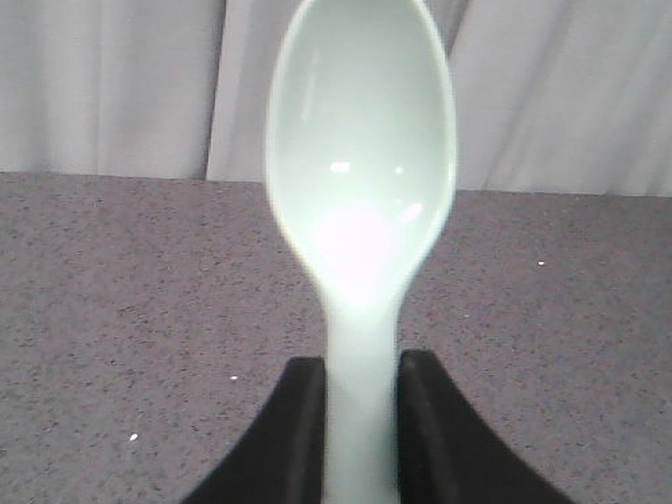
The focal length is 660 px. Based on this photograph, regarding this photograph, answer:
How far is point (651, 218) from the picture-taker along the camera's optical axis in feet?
2.660

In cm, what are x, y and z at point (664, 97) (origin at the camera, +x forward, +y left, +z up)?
(76.6, -38.4, 18.1)

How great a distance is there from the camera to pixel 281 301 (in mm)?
587

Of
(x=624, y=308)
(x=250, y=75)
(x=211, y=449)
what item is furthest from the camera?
(x=624, y=308)

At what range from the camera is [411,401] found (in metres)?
0.100

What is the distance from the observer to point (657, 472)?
0.525m

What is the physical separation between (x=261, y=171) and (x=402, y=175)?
0.587 m

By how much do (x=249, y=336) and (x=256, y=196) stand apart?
0.193m

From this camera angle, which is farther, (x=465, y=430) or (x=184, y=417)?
(x=184, y=417)

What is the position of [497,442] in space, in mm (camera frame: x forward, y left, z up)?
(89, -21, -25)

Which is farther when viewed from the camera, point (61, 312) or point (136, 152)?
point (136, 152)

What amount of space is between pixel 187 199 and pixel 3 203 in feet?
0.530

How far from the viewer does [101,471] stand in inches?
17.44

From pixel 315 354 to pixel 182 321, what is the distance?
11.2 centimetres

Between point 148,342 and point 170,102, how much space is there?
0.788 feet

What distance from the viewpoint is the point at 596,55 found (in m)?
0.717

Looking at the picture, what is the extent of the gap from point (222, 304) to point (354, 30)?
460 millimetres

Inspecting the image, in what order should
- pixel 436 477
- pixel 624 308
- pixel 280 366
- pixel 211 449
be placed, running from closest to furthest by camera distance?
pixel 436 477 < pixel 211 449 < pixel 280 366 < pixel 624 308

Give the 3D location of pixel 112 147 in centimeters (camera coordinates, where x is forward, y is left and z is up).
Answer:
(65.7, 21.8, 10.3)

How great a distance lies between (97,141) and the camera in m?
0.653

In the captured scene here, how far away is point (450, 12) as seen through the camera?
0.642 metres

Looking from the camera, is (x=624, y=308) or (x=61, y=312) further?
(x=624, y=308)

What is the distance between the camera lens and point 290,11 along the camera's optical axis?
0.587 metres
